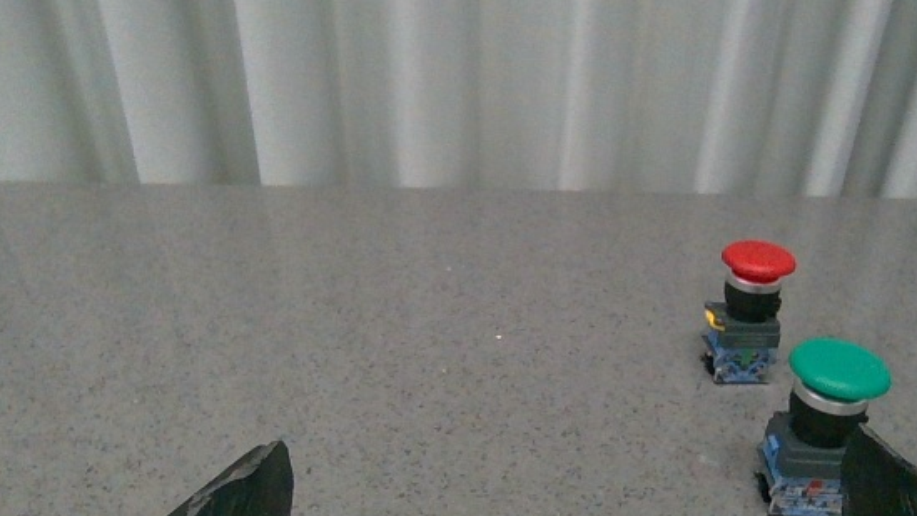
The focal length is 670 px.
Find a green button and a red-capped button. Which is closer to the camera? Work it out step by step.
Green button: at (837, 369), depth ≈ 26.3 cm
Red-capped button: at (755, 261), depth ≈ 35.0 cm
Comparison: 26.3 < 35.0
Answer: green button
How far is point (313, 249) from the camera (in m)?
0.541
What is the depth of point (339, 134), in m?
0.685
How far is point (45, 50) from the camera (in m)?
0.652
